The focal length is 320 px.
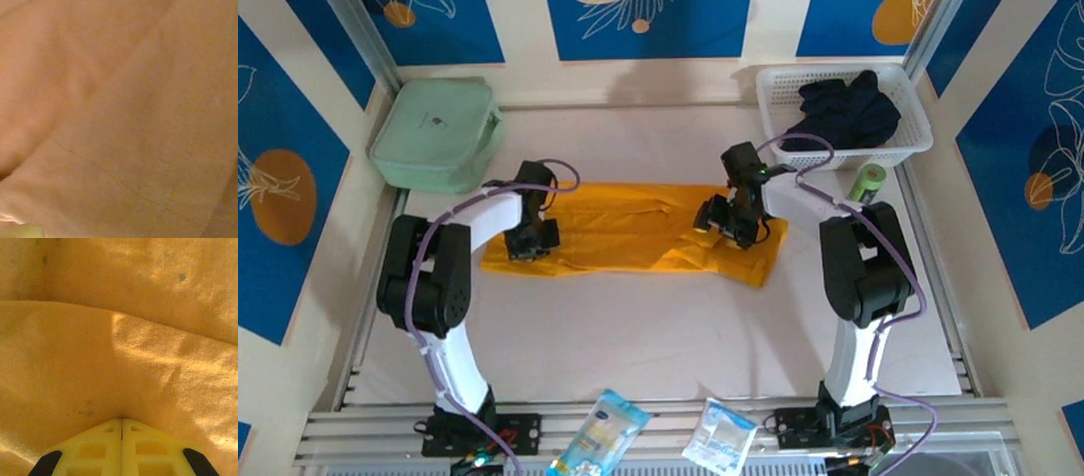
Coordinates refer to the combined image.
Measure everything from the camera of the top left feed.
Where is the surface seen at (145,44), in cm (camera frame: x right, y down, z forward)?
(0.9, -2.4, 10.2)

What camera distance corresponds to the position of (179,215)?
10.7cm

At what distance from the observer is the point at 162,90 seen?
102mm

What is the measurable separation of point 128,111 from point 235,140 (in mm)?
36

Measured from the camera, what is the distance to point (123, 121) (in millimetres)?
108

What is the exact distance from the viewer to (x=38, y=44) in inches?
4.74

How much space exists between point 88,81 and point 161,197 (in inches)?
1.92

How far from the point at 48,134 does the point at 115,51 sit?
0.144 feet

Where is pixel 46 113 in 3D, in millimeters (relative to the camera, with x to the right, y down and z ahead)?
(-29, -2, 127)

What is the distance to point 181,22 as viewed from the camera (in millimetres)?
95

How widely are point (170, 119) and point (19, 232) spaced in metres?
0.055

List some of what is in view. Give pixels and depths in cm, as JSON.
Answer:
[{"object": "shirt", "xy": [125, 143], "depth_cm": 10.9}]

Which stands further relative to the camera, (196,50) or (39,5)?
(39,5)

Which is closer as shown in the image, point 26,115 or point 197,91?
point 197,91

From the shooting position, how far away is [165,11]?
3.81 inches

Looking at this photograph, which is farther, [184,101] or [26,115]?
[26,115]

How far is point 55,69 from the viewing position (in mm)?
121

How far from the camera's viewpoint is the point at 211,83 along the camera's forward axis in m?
0.095
